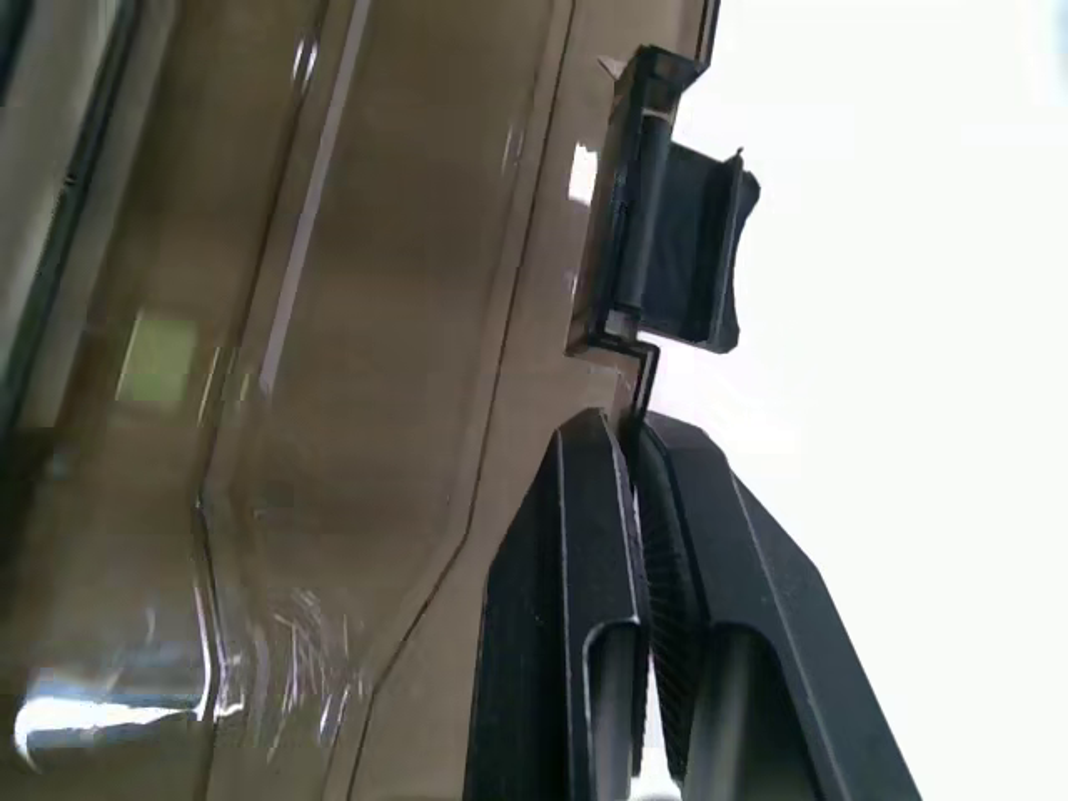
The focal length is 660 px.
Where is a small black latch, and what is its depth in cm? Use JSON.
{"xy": [676, 251], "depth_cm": 9.4}
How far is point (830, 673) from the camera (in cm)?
5.8
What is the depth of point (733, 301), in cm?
9.4
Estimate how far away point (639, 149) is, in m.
0.094
